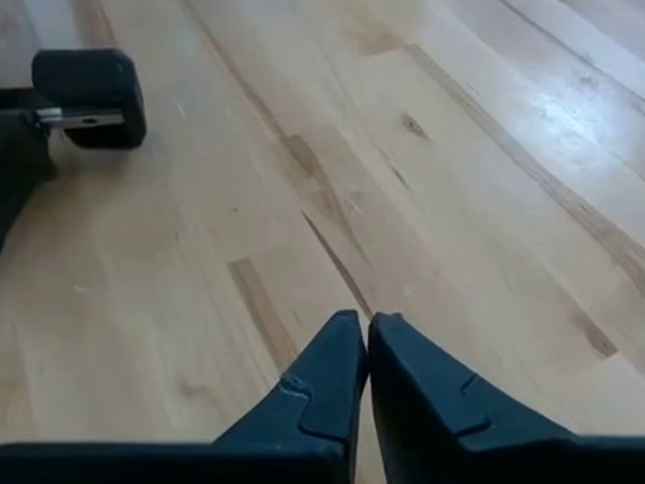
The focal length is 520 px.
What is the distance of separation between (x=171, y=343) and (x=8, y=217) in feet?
0.319

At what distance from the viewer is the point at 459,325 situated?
0.734 feet

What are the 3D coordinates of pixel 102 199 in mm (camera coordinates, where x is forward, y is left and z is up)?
(257, 109, 21)

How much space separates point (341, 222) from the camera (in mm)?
255

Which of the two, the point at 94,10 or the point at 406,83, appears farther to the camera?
the point at 94,10

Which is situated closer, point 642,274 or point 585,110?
point 642,274

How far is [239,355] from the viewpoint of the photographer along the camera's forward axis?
0.211m

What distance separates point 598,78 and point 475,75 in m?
0.083

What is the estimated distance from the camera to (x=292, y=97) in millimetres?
310

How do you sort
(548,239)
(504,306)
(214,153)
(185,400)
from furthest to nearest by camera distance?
(214,153), (548,239), (504,306), (185,400)

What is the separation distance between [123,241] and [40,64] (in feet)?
0.294

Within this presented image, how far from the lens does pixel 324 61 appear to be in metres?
0.334

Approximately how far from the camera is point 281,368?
208 mm

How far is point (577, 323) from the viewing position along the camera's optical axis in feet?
0.744

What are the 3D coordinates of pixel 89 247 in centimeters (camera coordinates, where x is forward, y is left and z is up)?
(24.0, 10.8, -0.3)

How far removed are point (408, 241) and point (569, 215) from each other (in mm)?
88

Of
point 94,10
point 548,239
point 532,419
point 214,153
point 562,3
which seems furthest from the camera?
point 562,3

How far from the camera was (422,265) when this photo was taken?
0.794 ft

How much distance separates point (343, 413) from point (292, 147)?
0.234 m

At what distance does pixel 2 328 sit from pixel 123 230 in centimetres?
6.6

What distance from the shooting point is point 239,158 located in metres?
0.278

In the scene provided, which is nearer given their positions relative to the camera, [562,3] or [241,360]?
[241,360]

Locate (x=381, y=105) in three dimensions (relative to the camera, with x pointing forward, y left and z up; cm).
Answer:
(31.0, -3.5, 8.1)
